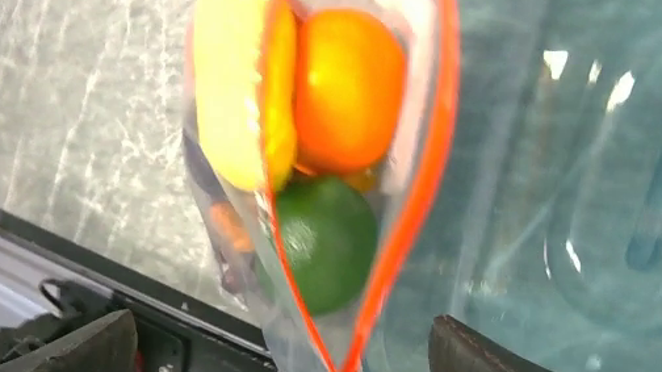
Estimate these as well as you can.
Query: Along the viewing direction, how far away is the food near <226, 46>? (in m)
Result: 0.231
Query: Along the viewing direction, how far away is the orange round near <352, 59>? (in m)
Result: 0.242
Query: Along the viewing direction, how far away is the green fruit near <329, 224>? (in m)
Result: 0.256
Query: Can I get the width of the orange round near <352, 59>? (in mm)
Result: 53
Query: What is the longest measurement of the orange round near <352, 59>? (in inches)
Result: 3.1
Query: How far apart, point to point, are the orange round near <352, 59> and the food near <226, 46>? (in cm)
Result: 5.9
